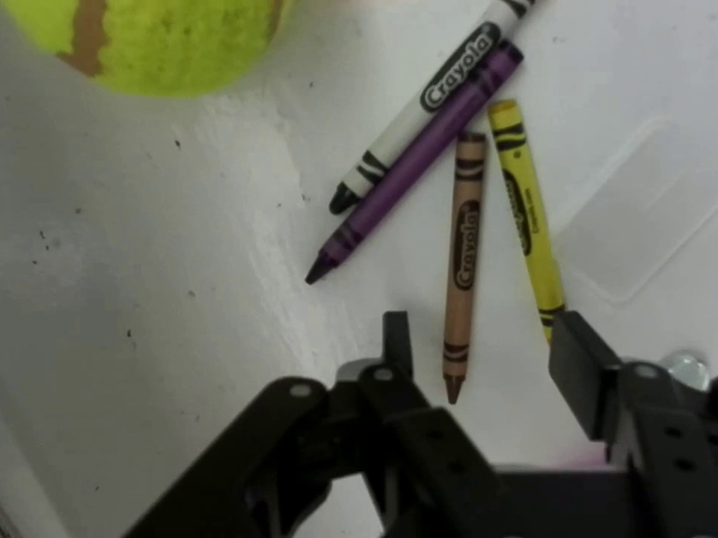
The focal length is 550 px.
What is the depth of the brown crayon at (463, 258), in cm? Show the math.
Actual size ≈ 8.9 cm
Edge pixels: (454, 403), (472, 132)
Size in pixels = √((472 − 454)² + (403 − 132)²) = 272 px
Depth = focal length × actual size / size in pixels = 550 × 8.9 / 272 = 18.0 cm
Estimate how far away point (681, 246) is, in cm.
17.5
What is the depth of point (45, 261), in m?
0.17
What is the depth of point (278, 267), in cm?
17.3
